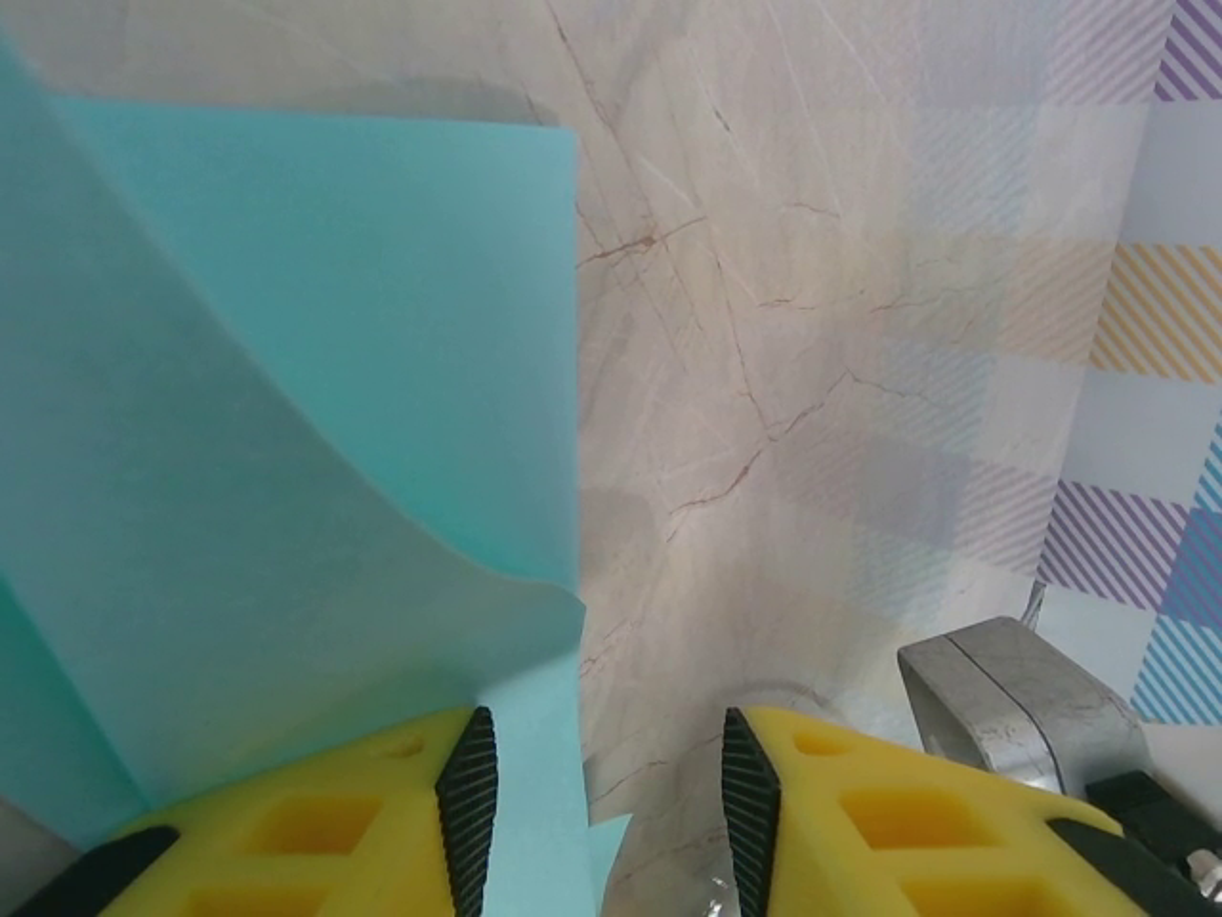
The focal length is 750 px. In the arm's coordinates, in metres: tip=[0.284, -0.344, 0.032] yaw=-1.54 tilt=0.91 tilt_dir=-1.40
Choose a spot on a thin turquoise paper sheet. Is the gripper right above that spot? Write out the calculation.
Thin turquoise paper sheet: at (239, 377)
Where the gripper would land: (516, 696)
Gap right in the image ~ -0.029 m
Gap up in the image ~ 0.050 m
Image right, in the arm's axes = (cos(yaw), sin(yaw)) = (cos(-1.54), sin(-1.54)) = (0.031, -1.000)
Image up, in the arm's axes = (-sin(yaw), cos(yaw)) = (1.000, 0.031)
Move = gap right * image right + gap up * image up = -0.029 * (0.031, -1.000) + 0.050 * (1.000, 0.031) = (0.049, 0.031) m
Target = tip + move = (0.284, -0.344) + (0.049, 0.031) = (0.333, -0.313) m
Distance to move = sqrt(0.049**2 + 0.031**2) = 0.058 m
Lined up (within 0.02 m)? 0.058 >= 0.02, so no
